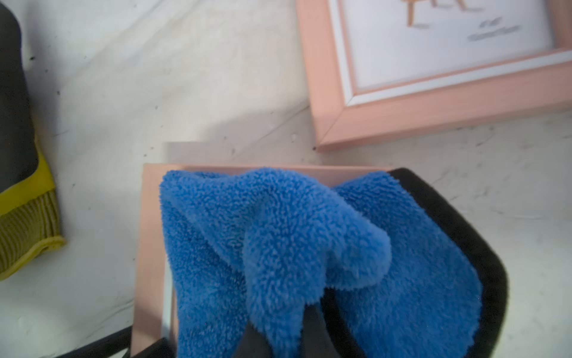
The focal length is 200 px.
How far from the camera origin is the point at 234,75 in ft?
0.44

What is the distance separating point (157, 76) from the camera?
0.478 ft

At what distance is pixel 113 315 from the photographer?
0.15 meters

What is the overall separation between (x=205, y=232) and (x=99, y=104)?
0.14 meters

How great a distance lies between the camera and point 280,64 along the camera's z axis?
5.05 inches

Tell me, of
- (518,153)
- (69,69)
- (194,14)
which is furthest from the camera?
(69,69)

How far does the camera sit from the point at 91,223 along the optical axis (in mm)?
153

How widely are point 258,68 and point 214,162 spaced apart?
6.4 centimetres

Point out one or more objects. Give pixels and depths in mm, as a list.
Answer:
- bunched cloth (278, 247): 74 mm

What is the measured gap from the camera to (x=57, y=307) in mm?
157

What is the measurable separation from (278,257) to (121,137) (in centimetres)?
15.3

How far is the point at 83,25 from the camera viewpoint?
162mm

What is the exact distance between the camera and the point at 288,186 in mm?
81

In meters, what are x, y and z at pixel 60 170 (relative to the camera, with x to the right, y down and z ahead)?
(-0.179, -0.004, 0.161)

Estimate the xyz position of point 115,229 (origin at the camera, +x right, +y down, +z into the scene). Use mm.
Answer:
(-125, 37, 149)

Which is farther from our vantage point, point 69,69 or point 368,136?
point 69,69

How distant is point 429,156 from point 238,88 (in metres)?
0.12

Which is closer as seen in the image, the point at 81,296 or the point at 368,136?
the point at 368,136
